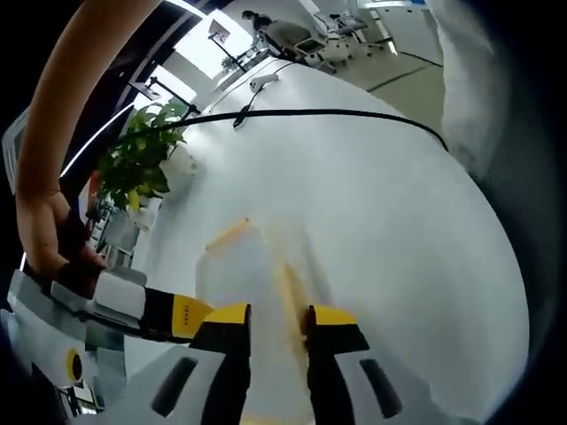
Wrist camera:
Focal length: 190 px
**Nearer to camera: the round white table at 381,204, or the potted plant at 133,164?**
the round white table

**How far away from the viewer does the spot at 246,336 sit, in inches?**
2.9in

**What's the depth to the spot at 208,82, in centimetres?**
292.1cm

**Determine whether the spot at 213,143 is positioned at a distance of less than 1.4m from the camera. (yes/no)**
yes

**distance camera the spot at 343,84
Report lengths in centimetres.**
31.1cm

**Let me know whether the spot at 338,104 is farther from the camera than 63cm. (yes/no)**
no

